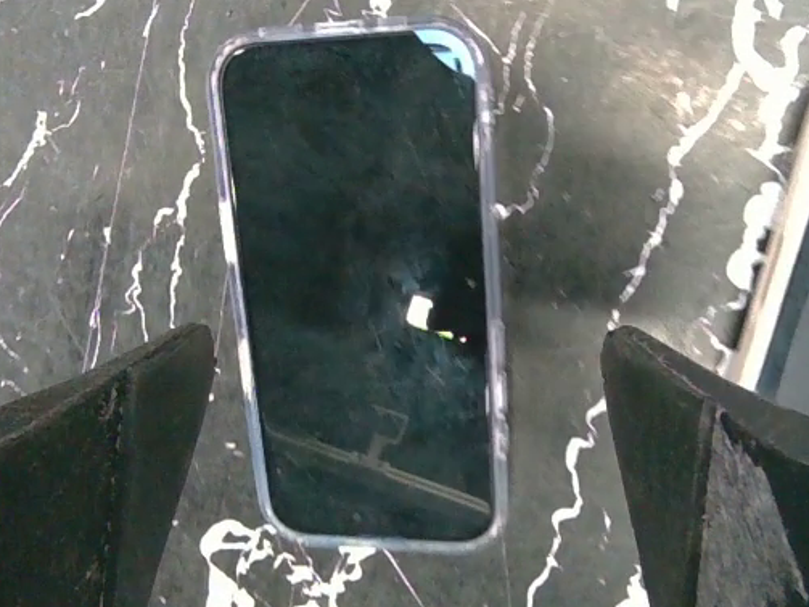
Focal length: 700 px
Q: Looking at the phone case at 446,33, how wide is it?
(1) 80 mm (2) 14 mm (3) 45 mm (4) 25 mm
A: (1)
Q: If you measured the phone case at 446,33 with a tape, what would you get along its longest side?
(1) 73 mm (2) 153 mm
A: (2)
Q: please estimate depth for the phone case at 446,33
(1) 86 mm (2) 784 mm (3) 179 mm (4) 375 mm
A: (3)
